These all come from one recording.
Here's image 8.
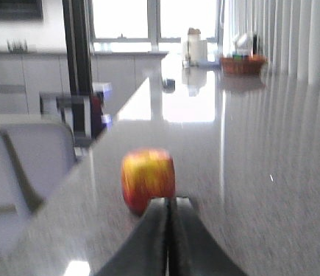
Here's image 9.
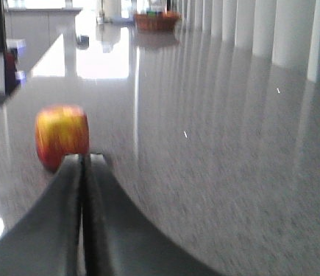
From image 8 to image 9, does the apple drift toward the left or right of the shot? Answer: Left
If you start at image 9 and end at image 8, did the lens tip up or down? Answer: Up
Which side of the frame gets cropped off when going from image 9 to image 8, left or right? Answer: Right
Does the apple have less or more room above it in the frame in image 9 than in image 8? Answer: Less
